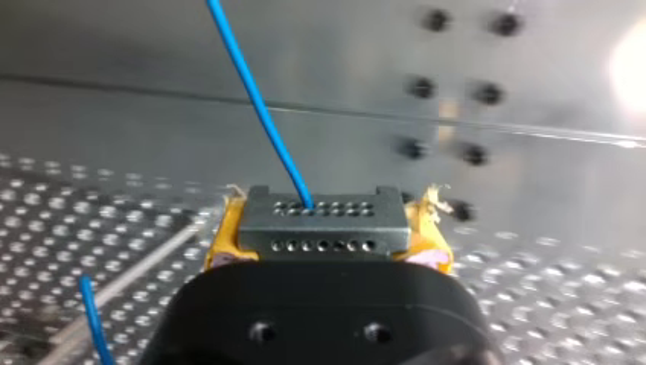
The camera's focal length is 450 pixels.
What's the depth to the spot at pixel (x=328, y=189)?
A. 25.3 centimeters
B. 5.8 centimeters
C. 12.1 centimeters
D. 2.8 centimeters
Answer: A
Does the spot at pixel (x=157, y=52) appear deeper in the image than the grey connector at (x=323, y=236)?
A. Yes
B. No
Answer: A
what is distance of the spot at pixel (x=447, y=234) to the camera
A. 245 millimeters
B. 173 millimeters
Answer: A
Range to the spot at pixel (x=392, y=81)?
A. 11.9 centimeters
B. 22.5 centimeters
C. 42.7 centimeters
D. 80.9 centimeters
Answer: B
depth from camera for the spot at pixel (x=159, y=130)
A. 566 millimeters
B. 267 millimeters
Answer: B
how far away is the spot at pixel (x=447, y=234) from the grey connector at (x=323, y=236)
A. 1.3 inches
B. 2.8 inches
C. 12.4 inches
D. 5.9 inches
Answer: D
